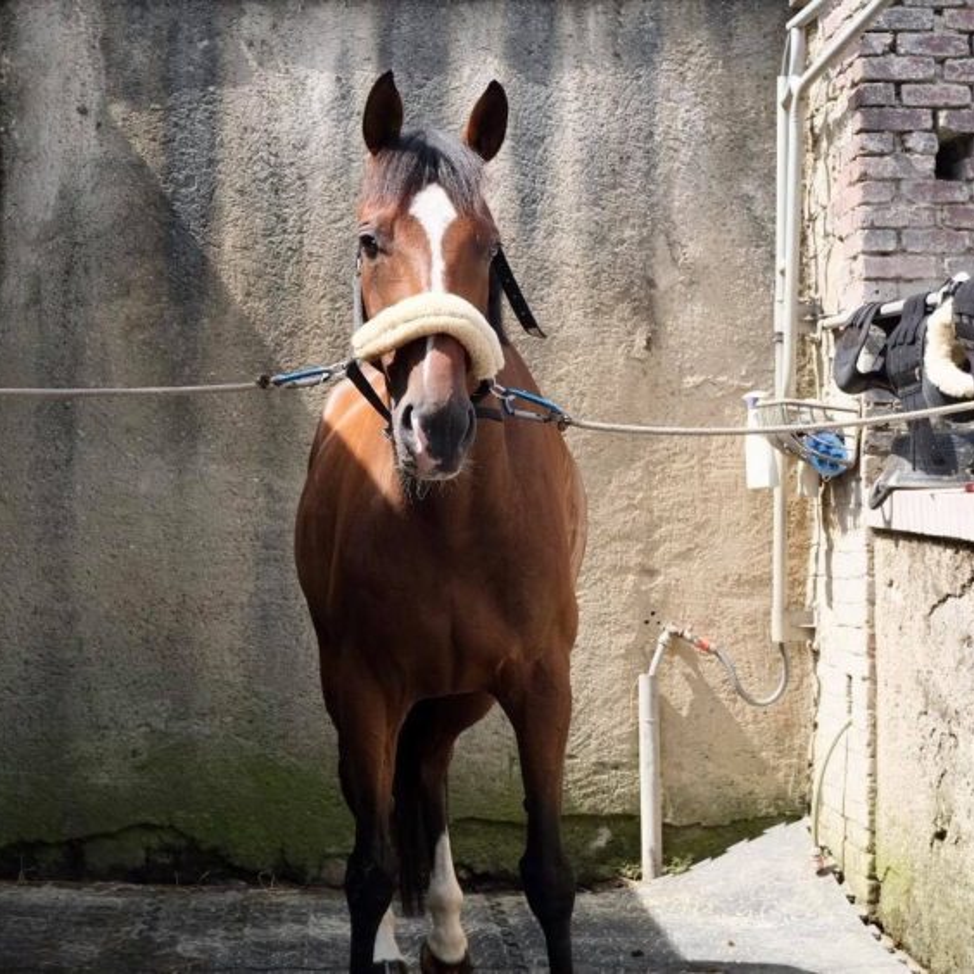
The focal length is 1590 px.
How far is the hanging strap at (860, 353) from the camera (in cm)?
467.2
